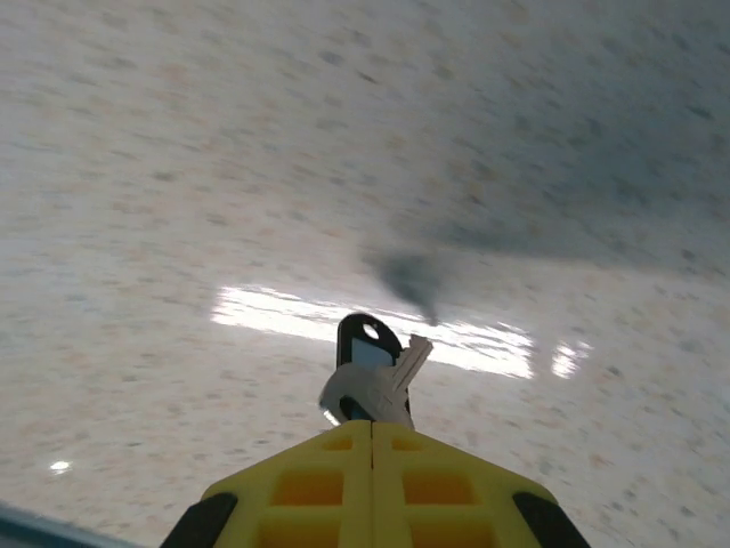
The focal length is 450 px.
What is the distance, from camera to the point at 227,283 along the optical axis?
0.159 metres

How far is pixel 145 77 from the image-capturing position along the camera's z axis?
0.141m

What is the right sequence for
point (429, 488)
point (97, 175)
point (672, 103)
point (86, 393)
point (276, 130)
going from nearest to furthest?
point (429, 488) < point (672, 103) < point (276, 130) < point (97, 175) < point (86, 393)

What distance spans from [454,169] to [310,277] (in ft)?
0.191

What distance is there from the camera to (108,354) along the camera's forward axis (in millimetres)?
185

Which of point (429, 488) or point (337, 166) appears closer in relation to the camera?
point (429, 488)

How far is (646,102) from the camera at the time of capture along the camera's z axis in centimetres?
11.2

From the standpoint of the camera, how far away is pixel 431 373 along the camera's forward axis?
5.94 inches

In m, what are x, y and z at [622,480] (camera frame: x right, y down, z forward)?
(0.085, 0.067, 0.147)

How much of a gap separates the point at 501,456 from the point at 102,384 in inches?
6.56

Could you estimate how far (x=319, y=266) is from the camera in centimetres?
14.8

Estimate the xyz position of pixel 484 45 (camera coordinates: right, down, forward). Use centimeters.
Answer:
(3.1, -6.1, 11.6)

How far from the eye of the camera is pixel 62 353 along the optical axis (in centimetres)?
19.2

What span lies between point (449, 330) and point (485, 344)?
1.2 centimetres

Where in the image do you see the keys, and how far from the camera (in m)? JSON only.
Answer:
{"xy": [375, 380], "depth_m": 0.105}

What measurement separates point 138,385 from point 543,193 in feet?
0.566

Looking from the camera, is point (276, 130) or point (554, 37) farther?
point (276, 130)

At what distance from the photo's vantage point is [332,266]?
14.7 centimetres
